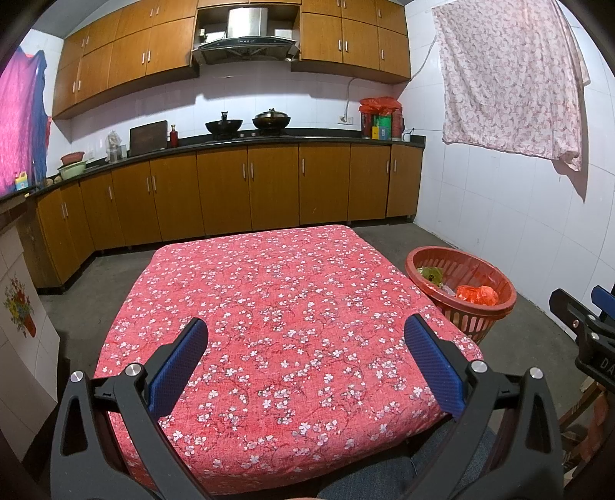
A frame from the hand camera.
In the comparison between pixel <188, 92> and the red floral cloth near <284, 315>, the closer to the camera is the red floral cloth near <284, 315>.
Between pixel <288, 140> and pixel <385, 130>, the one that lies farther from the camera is pixel <385, 130>.
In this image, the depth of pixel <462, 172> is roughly 1.46 m.
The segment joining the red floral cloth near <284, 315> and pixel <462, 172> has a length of 1.83 m.
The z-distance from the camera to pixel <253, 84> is 1.78 m.
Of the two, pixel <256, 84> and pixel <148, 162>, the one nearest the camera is pixel <148, 162>.
